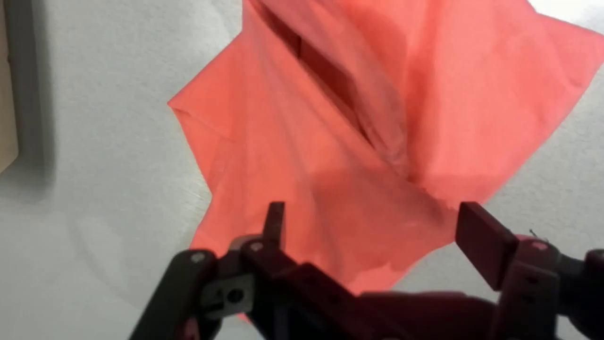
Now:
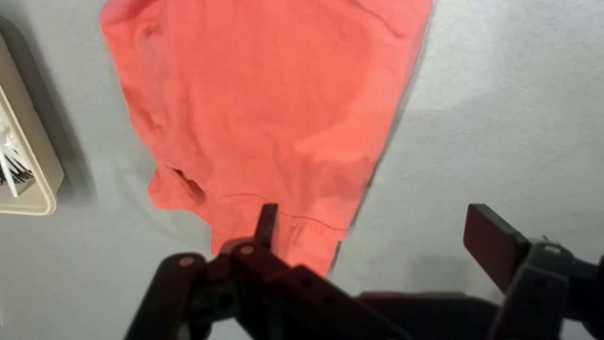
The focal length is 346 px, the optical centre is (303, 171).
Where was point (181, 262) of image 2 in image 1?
on the gripper
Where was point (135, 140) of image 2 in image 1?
[130, 138]
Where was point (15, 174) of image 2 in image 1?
out of view
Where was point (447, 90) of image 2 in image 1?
[571, 171]
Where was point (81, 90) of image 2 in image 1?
[79, 57]
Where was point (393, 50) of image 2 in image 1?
[535, 100]
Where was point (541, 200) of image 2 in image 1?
out of view
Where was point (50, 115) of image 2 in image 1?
[27, 79]
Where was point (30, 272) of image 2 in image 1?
out of view
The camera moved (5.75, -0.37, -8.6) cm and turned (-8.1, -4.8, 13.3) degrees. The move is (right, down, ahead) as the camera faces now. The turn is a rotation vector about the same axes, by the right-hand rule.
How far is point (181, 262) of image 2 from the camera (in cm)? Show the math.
Same point in image 1: it moves with the camera, so can't triangulate
Depth ≈ 10.6 cm
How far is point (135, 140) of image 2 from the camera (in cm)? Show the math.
Same point in image 1: (130, 138)
Lens distortion: small
Without the rotation = (130, 138) rotated by (8.1, 4.8, -13.3) degrees = (154, 127)
Disparity in x = 154 − 135 = 19 px
Pixels from centre = 154 − 303 = -149 px
Depth = (focal length × move right − pixels from centre × move ahead) ÷ disparity = (346 × 5.75 − (-149) × (-8.6)) ÷ 19 = (1989.5 − 1281.4) ÷ 19 = 708.1 ÷ 19 = 37.3 cm
